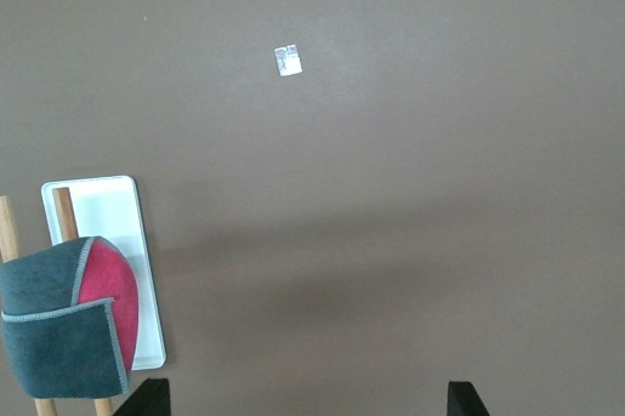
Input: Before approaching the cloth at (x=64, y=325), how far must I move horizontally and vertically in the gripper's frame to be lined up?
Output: 250 mm to the left, 69 mm down
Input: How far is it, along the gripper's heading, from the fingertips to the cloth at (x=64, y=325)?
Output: 270 mm
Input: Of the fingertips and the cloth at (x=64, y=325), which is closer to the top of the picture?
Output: the cloth at (x=64, y=325)
